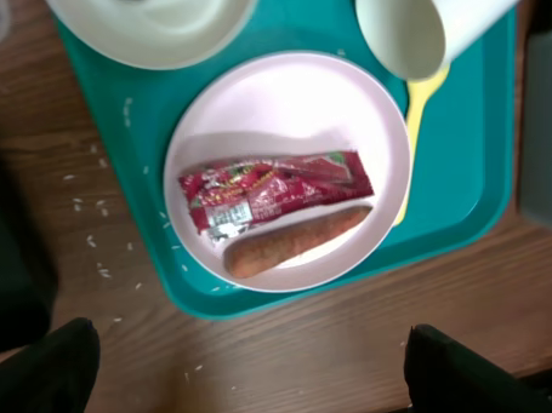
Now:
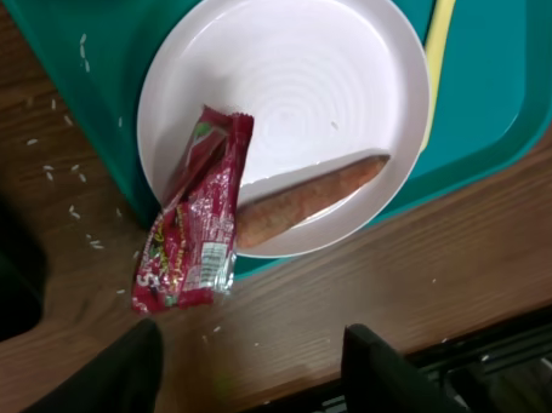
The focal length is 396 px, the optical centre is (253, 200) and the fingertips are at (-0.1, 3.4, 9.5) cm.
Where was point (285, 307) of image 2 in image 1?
[265, 353]
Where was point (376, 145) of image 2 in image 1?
[361, 199]
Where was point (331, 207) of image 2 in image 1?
[319, 249]
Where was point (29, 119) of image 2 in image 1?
[70, 158]
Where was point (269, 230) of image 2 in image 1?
[263, 261]
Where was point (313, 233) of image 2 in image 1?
[300, 274]
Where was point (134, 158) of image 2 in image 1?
[152, 200]
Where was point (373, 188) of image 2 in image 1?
[355, 238]
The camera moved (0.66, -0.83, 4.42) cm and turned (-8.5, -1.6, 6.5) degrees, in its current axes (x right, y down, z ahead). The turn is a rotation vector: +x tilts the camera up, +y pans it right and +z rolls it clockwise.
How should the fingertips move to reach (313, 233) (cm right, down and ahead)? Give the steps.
Match in image 1: (300, 274)
Lens distortion: too large to triangulate
Depth ≈ 29.9 cm
Right of the camera = (x - centre x) × depth / focal length = (313 - 253) × 29.9 / 396 = 4.5 cm
Down from the camera = (y - centre y) × depth / focal length = (233 - 200) × 29.9 / 396 = 2.5 cm
Offset = (right, down, depth) - fingertips = (4.5, 2.5, 29.9) - (-0.1, 3.4, 9.5) = (4.6, -0.9, 20.4) cm
Between the fingers? no
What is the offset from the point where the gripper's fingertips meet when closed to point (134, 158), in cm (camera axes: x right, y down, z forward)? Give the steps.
Match in image 1: (152, 200)
Lens distortion: small
Corrected for the turn = (152, 200) rotated by (8.5, 1.6, -6.5) degrees = (160, 152)
Disparity in x = 160 - 134 = 26 px
Pixels from centre = 160 - 253 = -93 px
Depth = (focal length × move right - pixels from centre × move ahead) / disparity = (396 × 0.66 - (-93) × 4.42) / 26 = (261.36 - (-411.06)) / 26 = 672.42 / 26 = 25.9 cm
Right of the camera = (x - centre x) × depth / focal length = (134 - 253) × 25.9 / 396 = -7.8 cm
Down from the camera = (y - centre y) × depth / focal length = (158 - 200) × 25.9 / 396 = -2.7 cm
Offset = (right, down, depth) - fingertips = (-7.8, -2.7, 25.9) - (-0.1, 3.4, 9.5) = (-7.7, -6.1, 16.4) cm
Between the fingers? no
